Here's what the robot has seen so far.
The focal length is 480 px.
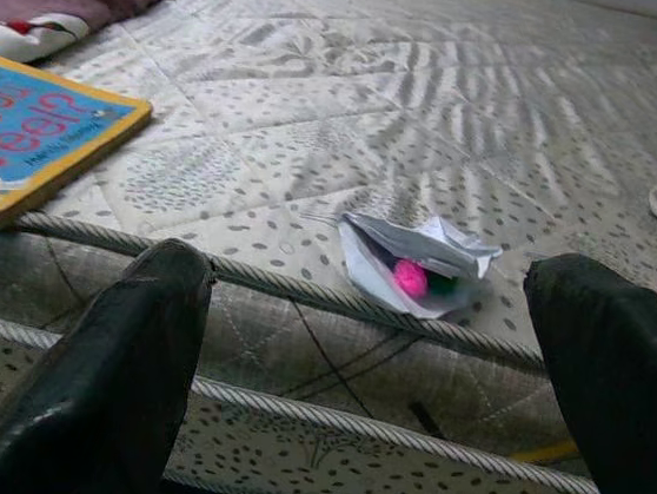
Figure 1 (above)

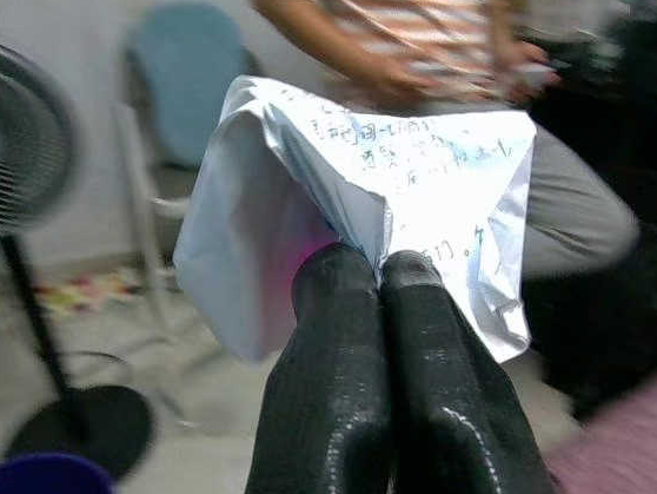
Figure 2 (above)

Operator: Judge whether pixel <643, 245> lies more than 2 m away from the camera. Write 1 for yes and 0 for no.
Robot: 0
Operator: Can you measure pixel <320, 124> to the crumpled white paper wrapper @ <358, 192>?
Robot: 0.020 m.
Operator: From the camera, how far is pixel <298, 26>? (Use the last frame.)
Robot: 0.871 m.
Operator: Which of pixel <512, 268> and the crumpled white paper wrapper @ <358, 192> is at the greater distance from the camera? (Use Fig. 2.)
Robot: Pixel <512, 268>.
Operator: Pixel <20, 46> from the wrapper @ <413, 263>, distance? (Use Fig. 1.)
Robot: 0.380 m.
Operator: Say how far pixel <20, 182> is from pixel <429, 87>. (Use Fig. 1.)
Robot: 0.425 m.
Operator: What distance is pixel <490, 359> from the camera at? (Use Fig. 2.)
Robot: 0.066 m.
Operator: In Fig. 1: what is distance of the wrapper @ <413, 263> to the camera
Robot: 0.265 m.
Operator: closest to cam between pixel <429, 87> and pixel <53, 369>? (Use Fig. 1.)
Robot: Pixel <53, 369>.
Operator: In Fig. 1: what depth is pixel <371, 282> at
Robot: 0.250 m.
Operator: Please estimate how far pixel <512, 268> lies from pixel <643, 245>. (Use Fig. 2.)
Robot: 0.967 m.
